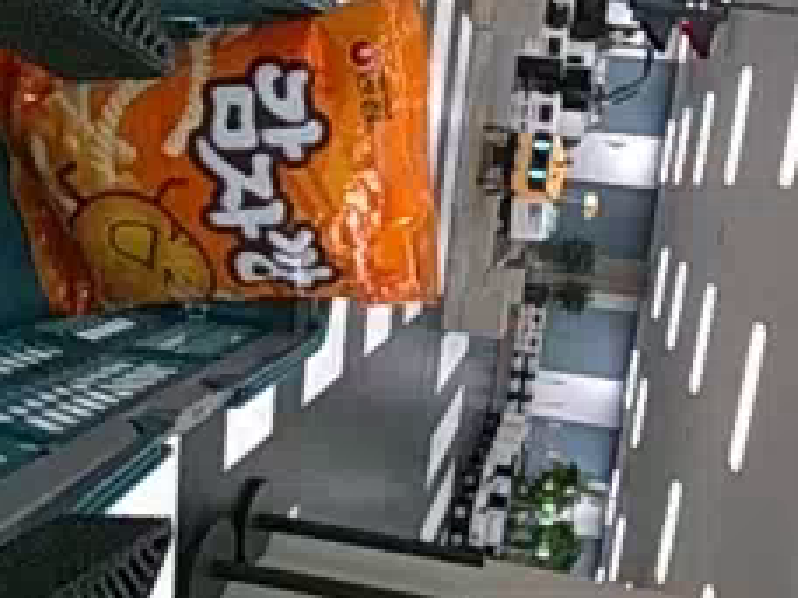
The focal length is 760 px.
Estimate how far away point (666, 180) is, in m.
12.580
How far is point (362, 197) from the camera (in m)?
0.392
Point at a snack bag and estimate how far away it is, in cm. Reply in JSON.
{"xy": [225, 180], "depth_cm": 38.0}
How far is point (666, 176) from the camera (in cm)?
1258.0
